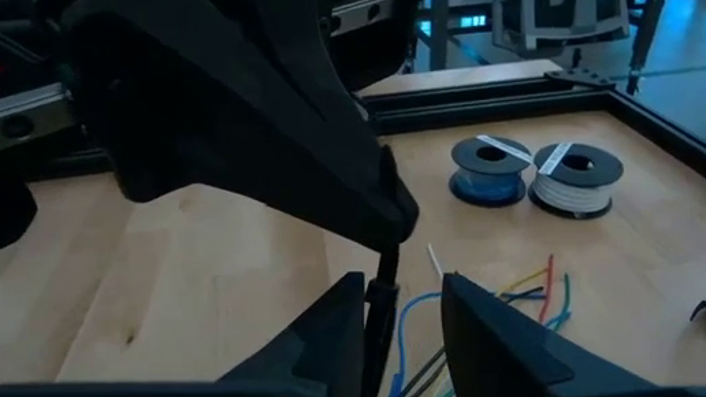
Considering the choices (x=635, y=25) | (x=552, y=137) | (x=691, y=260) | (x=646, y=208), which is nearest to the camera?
(x=691, y=260)

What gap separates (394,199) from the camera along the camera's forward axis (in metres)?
0.100

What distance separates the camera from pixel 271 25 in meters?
0.097

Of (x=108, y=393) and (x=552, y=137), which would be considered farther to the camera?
(x=552, y=137)

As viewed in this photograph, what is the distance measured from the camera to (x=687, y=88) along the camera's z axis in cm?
249.8

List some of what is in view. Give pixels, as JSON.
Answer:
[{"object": "thin black ziptie", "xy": [385, 310]}]

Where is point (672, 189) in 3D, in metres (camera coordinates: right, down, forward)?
(0.282, -0.008, 0.380)

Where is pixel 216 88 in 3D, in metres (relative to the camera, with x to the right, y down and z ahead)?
(-0.029, -0.023, 0.094)

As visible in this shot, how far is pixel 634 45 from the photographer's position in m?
2.393

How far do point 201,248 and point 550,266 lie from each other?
269 mm

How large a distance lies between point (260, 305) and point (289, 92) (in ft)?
0.760

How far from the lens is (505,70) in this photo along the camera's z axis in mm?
615

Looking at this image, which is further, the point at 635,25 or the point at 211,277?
the point at 635,25

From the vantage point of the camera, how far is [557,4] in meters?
1.872

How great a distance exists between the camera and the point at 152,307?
307 millimetres

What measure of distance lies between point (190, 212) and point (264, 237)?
0.274 ft

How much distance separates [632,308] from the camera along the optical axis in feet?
0.911

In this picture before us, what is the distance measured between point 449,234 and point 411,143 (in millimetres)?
159
